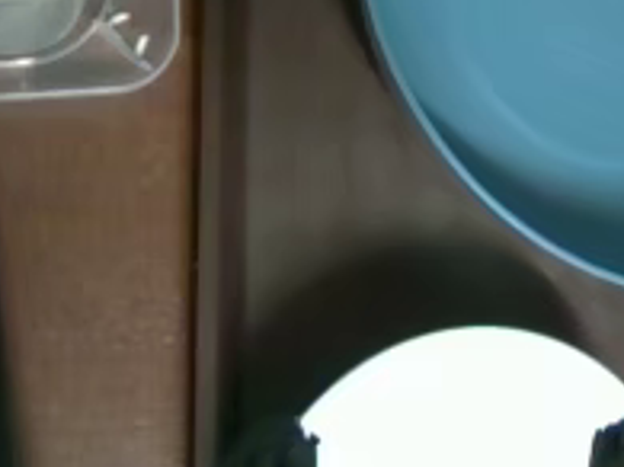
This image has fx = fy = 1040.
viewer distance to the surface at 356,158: 31 cm
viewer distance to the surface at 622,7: 33 cm
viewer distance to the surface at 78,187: 29 cm
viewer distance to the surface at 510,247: 32 cm
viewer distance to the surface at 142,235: 29 cm
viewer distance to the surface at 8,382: 28 cm
